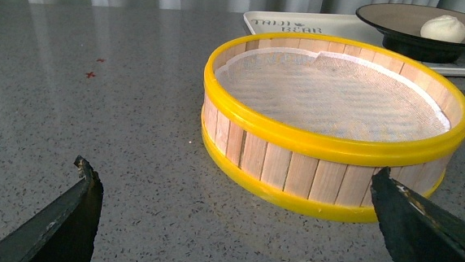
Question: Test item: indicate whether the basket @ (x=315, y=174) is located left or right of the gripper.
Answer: Going by the photo, right.

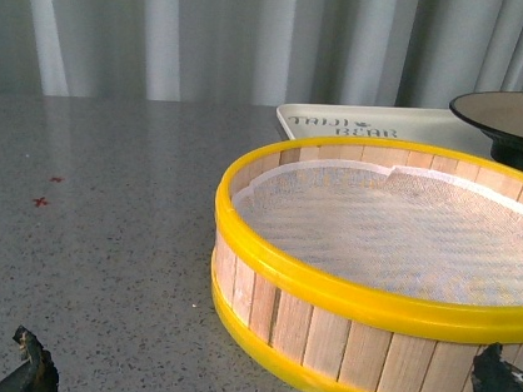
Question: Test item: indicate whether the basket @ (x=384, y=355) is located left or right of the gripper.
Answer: Going by the photo, right.

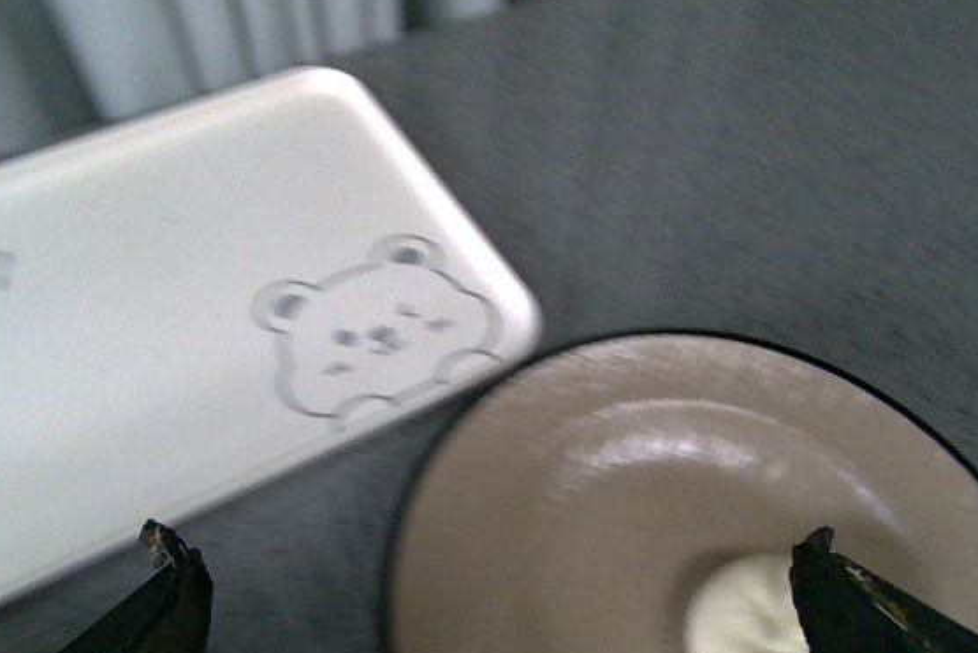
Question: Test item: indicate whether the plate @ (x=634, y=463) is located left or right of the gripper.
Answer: Going by the photo, right.

